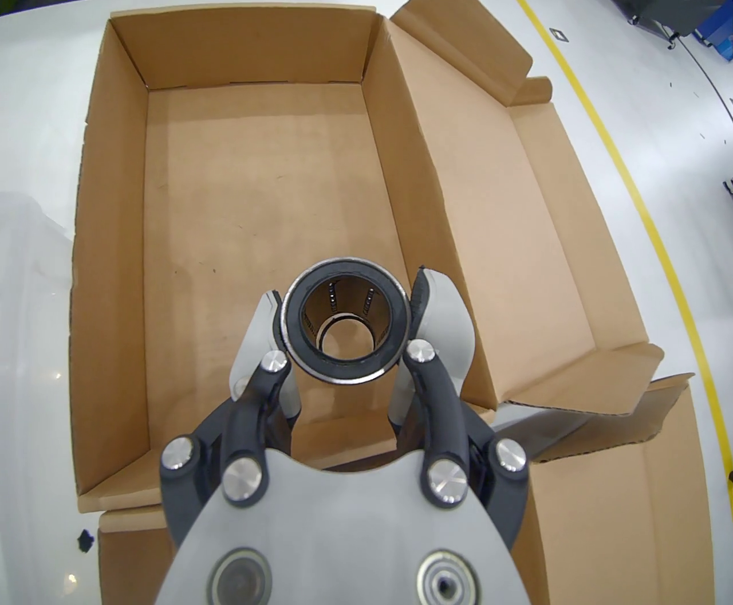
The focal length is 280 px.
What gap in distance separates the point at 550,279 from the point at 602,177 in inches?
60.02

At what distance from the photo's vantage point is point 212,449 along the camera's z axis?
73 mm

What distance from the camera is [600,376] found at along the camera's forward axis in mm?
180

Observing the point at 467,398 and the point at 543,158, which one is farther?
the point at 543,158

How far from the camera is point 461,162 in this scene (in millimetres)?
204

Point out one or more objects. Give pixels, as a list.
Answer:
- bearing [395, 334]

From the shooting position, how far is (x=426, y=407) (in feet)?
0.24

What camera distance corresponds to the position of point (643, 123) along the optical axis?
4.872 feet

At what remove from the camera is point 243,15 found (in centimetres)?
19.9

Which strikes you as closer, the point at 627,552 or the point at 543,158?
the point at 627,552

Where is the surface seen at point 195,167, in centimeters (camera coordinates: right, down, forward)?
(-13.6, -10.6, 22.7)

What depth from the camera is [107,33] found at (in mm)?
176

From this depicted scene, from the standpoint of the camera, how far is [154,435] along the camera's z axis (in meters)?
0.18

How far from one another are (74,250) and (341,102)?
0.815 ft

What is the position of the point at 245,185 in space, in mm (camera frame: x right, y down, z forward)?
(-94, -90, 230)

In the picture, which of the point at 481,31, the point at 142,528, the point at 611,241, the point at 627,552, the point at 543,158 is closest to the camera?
the point at 142,528

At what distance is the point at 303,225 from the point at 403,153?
3.91 inches

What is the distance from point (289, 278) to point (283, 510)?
0.18 m
